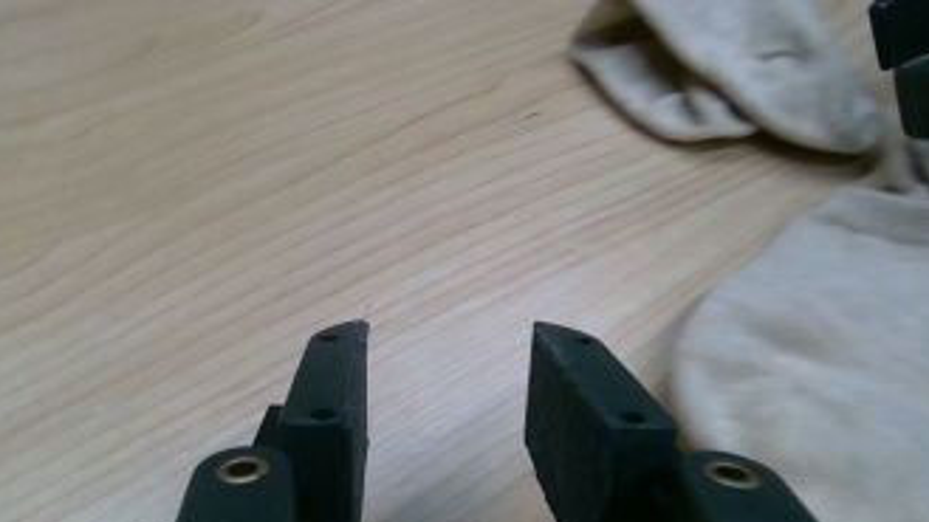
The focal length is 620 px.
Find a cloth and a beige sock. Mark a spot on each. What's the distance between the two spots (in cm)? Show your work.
Cloth: at (715, 69), depth: about 20.7 cm
Beige sock: at (831, 356), depth: about 14.7 cm
Offset in the image plane: about 9.6 cm
Depth offset = 20.7 - 14.7 = 6.0 cm
Straight-line distance = sqrt(offset in the image plane^2 + depth offset^2) = sqrt(9.6^2 + 6.0^2) = 11.3 cm
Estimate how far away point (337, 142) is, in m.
0.196
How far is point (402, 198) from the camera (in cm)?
18.1
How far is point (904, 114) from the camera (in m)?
0.172
